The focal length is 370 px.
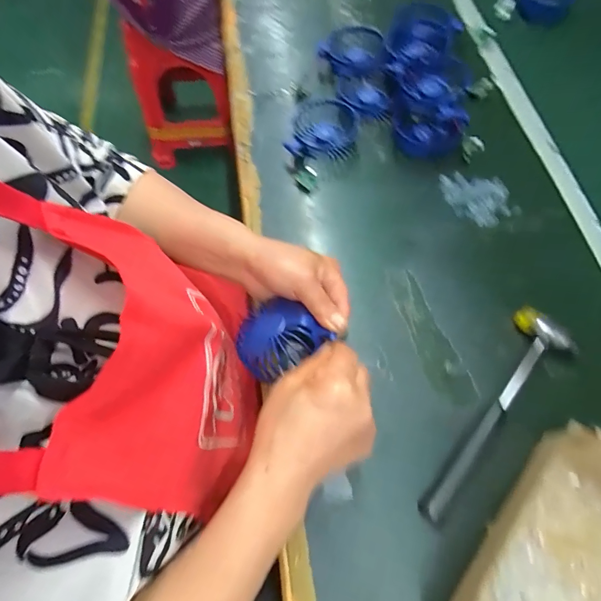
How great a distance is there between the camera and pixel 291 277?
33.4 cm

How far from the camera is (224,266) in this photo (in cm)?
36.9

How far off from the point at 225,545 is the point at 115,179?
33.2cm

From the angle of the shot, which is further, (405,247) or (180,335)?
(405,247)

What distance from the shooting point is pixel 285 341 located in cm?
34.2

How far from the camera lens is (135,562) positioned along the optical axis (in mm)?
226

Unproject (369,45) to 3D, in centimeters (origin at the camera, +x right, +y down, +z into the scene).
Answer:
(10.1, -37.2, 54.0)

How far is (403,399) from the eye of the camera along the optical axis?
0.393 m

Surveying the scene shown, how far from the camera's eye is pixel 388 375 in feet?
1.306

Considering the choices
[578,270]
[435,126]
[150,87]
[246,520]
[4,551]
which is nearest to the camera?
[4,551]

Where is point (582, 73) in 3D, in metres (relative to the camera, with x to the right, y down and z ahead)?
(0.573, -0.461, 0.751)

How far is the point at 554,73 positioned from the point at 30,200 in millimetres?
950

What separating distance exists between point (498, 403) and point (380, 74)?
449 millimetres

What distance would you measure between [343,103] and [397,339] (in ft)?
1.064

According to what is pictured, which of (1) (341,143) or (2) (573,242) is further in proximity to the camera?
(1) (341,143)

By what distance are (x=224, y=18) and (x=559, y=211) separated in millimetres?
580

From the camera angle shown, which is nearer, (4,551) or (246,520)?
(4,551)

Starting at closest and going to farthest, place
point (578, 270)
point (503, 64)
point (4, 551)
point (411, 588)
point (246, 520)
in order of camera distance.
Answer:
point (4, 551) → point (246, 520) → point (411, 588) → point (578, 270) → point (503, 64)

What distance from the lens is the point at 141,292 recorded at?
0.232 m

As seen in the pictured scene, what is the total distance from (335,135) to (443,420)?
383 millimetres

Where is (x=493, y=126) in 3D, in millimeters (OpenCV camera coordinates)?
(274, -247, 525)

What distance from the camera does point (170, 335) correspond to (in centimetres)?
25.6

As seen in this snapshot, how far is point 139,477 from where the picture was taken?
0.232m
